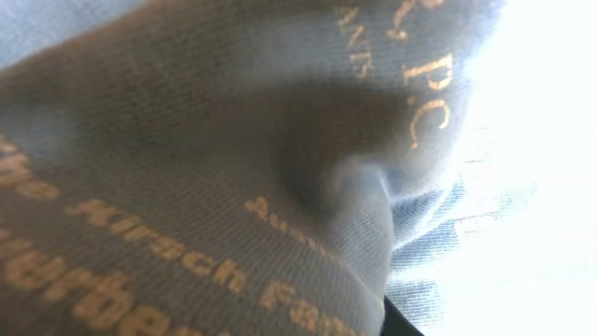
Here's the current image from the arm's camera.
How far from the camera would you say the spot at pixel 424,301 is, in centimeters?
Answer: 12.6 cm.
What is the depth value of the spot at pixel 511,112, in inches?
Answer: 4.3 in.
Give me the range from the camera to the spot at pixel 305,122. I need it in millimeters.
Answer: 96 mm.
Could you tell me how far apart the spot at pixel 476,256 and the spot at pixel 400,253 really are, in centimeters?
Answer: 3.2 cm.
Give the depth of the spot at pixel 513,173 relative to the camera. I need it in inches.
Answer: 4.6 in.
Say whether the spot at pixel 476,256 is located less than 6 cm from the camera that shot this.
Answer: No.
